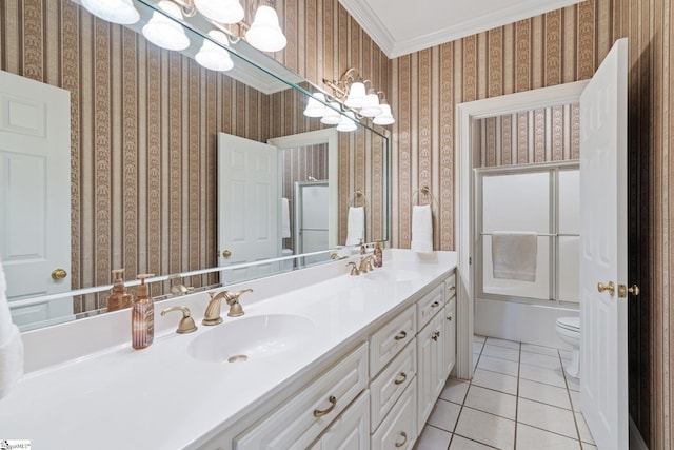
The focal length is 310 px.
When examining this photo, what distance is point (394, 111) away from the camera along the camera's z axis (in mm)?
2523

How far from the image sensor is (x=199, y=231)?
43.3 inches

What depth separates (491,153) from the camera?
3508mm

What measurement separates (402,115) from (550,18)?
42.8 inches

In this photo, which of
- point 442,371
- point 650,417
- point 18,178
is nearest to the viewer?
point 18,178

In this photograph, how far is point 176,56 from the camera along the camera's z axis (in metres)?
1.02

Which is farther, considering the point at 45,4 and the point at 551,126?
the point at 551,126

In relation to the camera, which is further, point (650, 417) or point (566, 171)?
point (566, 171)

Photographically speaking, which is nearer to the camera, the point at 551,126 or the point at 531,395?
the point at 531,395

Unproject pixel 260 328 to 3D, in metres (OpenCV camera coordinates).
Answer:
(-0.28, 0.37, 1.11)

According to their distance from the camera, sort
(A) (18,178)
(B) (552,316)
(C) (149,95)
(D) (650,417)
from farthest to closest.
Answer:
(B) (552,316) → (D) (650,417) → (C) (149,95) → (A) (18,178)

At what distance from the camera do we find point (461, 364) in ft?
7.33

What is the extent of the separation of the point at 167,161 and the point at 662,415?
2.14 meters

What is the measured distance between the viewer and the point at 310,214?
169 centimetres

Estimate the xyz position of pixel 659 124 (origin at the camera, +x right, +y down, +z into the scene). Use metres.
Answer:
(1.36, -0.42, 1.29)

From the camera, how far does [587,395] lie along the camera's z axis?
1693mm

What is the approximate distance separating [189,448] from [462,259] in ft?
6.92

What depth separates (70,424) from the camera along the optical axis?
521 mm

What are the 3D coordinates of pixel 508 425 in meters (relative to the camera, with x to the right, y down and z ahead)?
(0.96, 1.13, 1.72)

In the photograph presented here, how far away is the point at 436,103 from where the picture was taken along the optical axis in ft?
7.70

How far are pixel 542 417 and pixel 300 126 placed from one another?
2151 mm

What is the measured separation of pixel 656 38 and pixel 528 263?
2.06 m

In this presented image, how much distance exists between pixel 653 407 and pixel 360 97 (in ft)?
6.90
